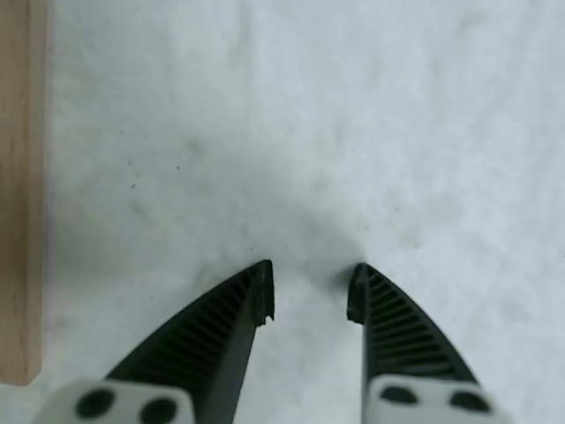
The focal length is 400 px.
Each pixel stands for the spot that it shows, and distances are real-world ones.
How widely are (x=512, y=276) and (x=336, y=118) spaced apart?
0.255 feet

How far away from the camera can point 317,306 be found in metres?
0.13

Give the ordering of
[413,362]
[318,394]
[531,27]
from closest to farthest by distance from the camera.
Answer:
[413,362] < [531,27] < [318,394]

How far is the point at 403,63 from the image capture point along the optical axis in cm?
11.1

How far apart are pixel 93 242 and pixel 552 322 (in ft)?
0.51

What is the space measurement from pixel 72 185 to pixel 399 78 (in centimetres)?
10.0

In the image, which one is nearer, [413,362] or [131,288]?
[413,362]

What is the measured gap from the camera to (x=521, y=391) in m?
0.14

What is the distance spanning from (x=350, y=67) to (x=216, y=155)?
4.5 centimetres

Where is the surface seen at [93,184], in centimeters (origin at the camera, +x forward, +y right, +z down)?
(12.0, -5.9, -0.8)

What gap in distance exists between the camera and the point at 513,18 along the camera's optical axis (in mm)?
108

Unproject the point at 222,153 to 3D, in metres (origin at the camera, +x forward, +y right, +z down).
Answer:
(0.117, -0.019, -0.017)

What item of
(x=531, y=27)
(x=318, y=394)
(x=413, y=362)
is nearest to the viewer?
(x=413, y=362)

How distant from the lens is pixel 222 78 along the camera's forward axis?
111mm

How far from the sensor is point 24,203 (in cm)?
10.8

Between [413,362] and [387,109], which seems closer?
[413,362]

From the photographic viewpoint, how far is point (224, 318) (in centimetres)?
9.8

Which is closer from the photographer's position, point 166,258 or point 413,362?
point 413,362

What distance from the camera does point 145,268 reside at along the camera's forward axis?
0.13m

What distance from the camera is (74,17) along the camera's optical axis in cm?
10.6

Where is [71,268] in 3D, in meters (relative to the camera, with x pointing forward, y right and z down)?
(0.128, -0.069, 0.018)

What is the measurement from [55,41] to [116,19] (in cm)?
1.8
